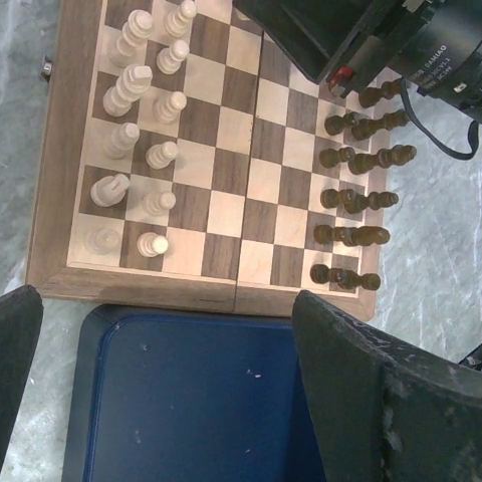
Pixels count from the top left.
- how far do I still have to push forward to be even with the board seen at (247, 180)
No need to be exact.
- 0.16 metres.
- Left or right of the claw is the board?
- Right.
